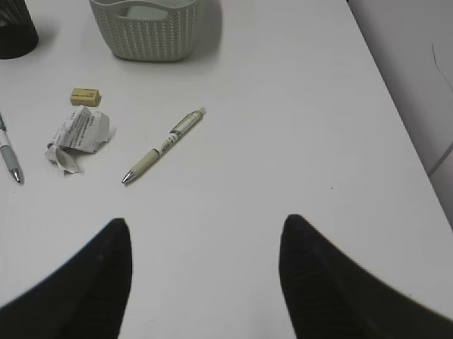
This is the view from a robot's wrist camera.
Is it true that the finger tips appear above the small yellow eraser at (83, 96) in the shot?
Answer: No.
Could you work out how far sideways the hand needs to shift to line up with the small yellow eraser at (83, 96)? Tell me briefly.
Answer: For the small yellow eraser at (83, 96): 0.151 m left.
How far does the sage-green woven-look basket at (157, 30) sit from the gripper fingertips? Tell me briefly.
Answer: It's 0.421 m.
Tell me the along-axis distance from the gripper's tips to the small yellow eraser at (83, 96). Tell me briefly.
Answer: I'd say 0.374 m.
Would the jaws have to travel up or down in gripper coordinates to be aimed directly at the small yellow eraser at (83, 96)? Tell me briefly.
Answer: It's down in the gripper's frame.
